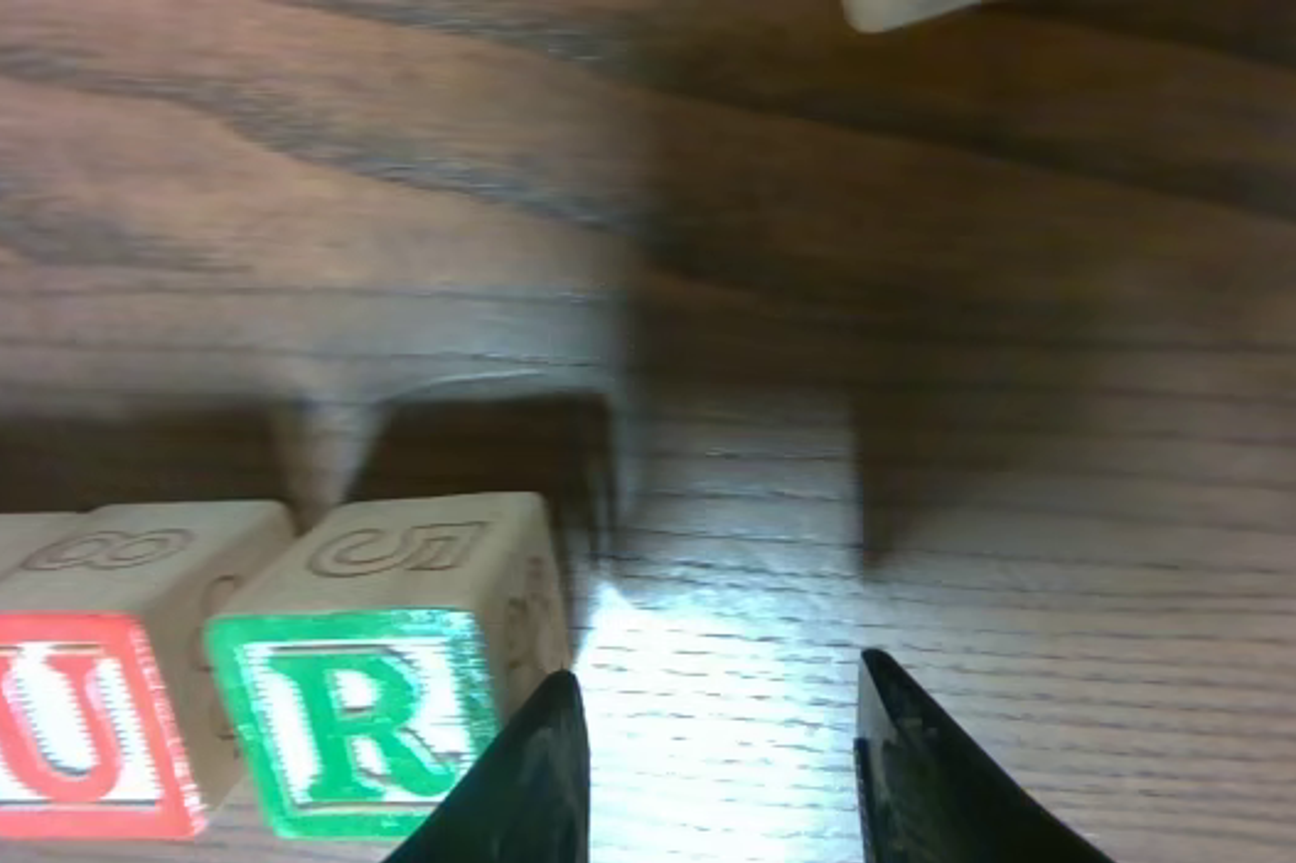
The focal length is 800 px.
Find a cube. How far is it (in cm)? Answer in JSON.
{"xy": [392, 640], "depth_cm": 8.4}
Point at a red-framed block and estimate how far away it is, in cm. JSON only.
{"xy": [57, 741], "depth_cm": 8.9}
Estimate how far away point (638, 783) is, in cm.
12.3
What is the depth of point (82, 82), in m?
0.095
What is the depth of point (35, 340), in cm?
10.6
